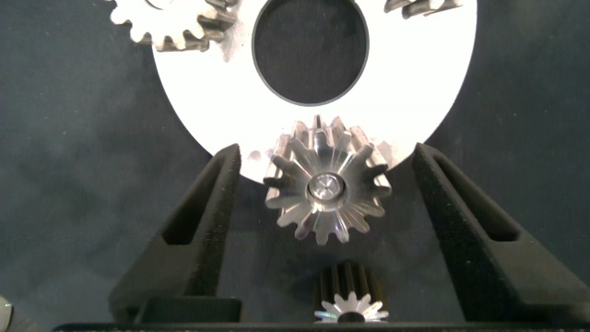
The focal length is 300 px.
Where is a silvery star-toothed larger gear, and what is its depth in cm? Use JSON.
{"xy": [326, 181], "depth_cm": 11.3}
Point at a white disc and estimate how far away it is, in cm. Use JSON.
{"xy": [398, 100], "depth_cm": 13.7}
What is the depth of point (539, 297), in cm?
6.3
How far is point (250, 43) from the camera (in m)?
0.13
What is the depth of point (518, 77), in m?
0.14
